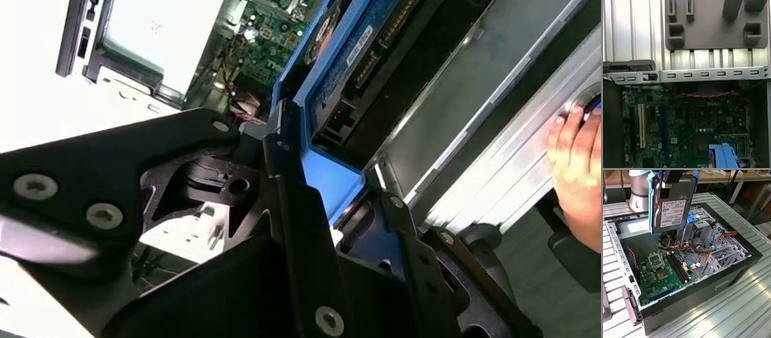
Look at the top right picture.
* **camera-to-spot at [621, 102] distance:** 0.483 m
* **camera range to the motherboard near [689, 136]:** 0.466 m
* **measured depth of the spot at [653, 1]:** 0.520 m
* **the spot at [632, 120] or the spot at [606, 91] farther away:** the spot at [632, 120]
